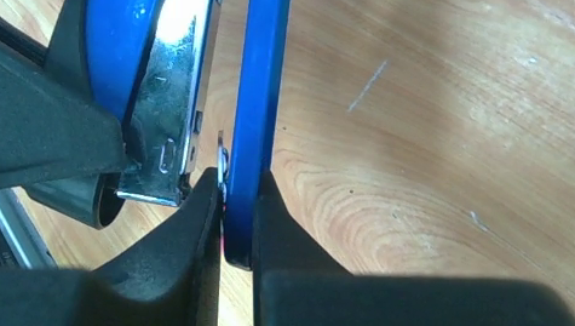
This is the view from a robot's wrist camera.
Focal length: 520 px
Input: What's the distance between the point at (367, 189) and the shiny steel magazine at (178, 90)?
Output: roughly 8.2 centimeters
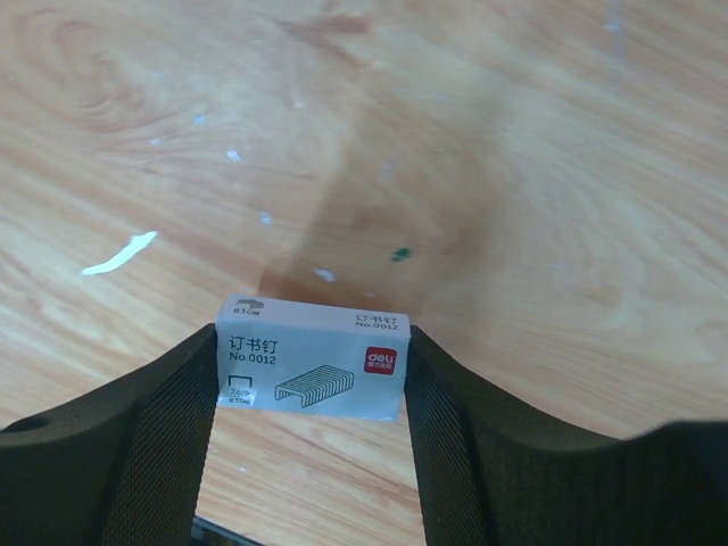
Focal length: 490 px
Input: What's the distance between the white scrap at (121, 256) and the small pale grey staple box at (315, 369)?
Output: roughly 8.2 centimeters
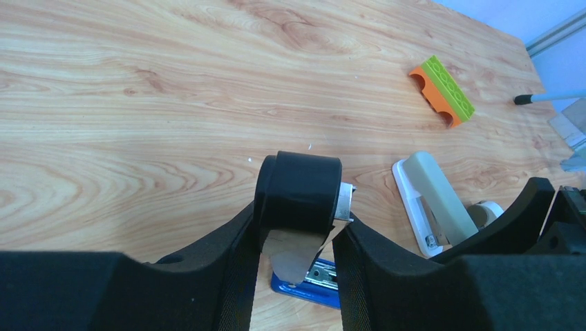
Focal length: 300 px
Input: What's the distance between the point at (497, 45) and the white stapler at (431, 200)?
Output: roughly 52.9 centimeters
